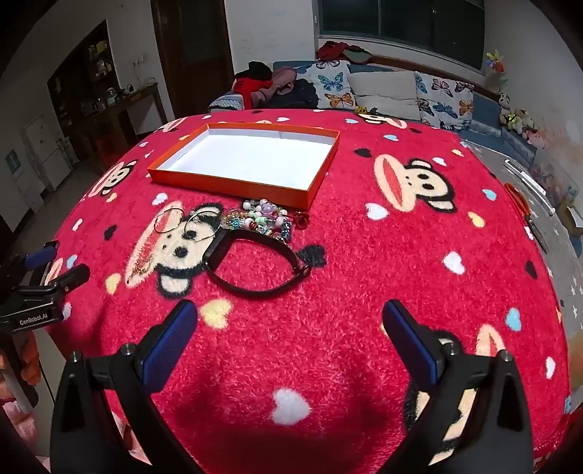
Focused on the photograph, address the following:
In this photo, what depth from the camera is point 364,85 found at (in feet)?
4.577

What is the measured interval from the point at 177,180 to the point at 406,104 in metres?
1.795

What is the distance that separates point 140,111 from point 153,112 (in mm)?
253

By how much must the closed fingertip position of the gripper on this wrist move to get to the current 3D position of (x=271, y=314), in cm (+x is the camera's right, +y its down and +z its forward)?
(-1.9, 3.1, 5.9)

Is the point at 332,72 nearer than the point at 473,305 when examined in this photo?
No

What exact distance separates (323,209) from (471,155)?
1.379 feet

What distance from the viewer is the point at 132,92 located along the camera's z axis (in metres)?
1.587

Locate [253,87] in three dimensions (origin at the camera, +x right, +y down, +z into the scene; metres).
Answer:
(-0.270, -1.048, 1.288)

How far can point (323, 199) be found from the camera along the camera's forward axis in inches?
11.42

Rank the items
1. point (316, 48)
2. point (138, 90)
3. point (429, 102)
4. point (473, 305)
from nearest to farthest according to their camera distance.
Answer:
point (473, 305), point (429, 102), point (316, 48), point (138, 90)

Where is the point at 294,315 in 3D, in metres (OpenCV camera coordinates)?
(0.002, 0.067, 0.186)

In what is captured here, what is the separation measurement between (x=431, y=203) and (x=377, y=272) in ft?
0.507

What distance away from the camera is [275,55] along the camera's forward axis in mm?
1533

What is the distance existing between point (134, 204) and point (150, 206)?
4.7 cm

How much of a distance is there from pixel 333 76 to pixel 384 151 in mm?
1527

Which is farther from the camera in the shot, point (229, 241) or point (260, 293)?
point (229, 241)

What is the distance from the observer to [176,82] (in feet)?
5.947

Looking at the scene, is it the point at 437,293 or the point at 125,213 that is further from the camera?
the point at 125,213

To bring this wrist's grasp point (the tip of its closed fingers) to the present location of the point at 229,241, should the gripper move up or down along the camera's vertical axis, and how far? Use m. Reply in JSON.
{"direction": "up", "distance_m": 0.033}

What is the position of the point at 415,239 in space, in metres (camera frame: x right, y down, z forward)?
(0.143, 0.002, 0.233)

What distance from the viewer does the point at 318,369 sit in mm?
154

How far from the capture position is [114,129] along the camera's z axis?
1.473 metres

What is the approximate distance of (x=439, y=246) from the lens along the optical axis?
22.1 cm

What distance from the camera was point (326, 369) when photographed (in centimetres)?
15.3

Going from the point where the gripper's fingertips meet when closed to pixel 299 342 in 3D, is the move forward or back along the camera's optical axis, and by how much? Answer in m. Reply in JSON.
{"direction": "forward", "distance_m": 0.041}

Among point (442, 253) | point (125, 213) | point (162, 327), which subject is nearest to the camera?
point (162, 327)

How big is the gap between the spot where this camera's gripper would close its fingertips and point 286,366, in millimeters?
71
